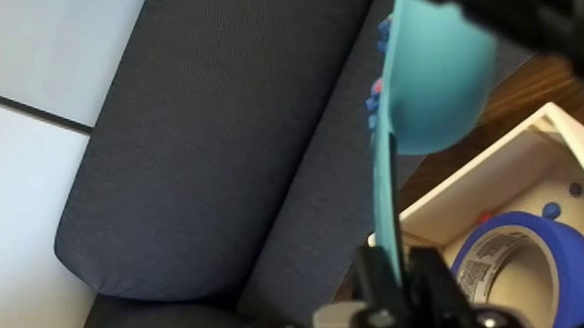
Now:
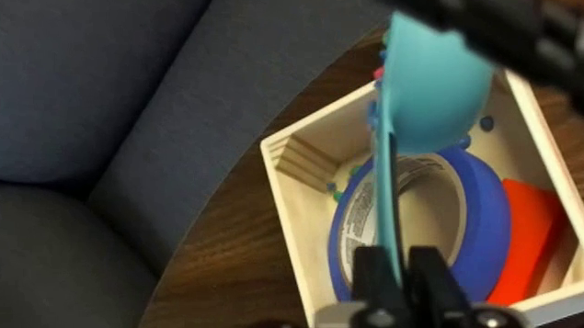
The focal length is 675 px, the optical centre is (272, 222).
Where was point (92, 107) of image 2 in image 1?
[229, 224]
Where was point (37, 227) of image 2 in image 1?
out of view
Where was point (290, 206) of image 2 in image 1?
hidden
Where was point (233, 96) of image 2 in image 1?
[356, 194]
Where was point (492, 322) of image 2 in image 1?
on the gripper
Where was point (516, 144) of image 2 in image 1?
out of view
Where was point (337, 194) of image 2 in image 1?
hidden
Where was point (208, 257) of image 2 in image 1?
out of view
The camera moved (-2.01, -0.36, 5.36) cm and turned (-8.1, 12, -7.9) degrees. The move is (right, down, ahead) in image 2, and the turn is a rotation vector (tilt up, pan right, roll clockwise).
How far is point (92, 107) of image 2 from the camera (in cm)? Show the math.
Same point in image 1: (229, 224)
Lens distortion: small
Without the rotation = (229, 224) rotated by (8.1, -12, 7.9) degrees = (89, 110)
Disparity in x = 89 - 92 = -3 px, too small to triangulate
Depth: about 132.3 cm
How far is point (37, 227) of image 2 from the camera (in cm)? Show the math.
Same point in image 1: out of view, so can't triangulate
Depth: about 129.1 cm
